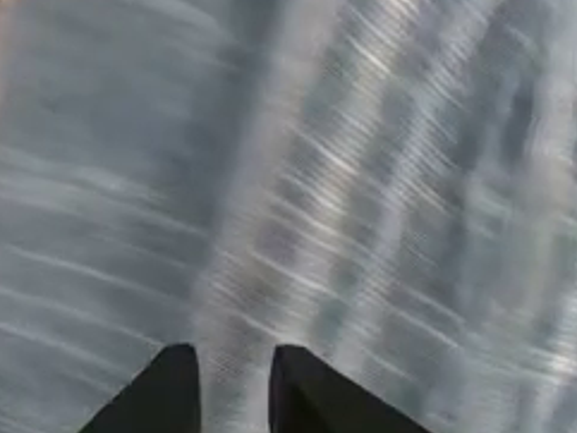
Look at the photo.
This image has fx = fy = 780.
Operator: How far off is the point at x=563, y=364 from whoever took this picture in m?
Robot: Looks like 0.183 metres.
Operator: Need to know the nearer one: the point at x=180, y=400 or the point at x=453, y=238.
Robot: It looks like the point at x=180, y=400 is nearer.
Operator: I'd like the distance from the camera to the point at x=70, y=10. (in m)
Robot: 0.160 metres from the camera.
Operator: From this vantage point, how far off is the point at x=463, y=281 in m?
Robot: The camera is 0.176 metres from the point at x=463, y=281.
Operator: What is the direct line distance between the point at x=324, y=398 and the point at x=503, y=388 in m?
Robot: 0.103 metres
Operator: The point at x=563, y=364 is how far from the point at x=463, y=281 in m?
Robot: Somewhere around 0.030 metres.
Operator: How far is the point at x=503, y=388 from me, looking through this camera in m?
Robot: Roughly 0.180 metres from the viewpoint.
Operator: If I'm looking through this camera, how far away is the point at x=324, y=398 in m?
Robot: Roughly 0.088 metres.
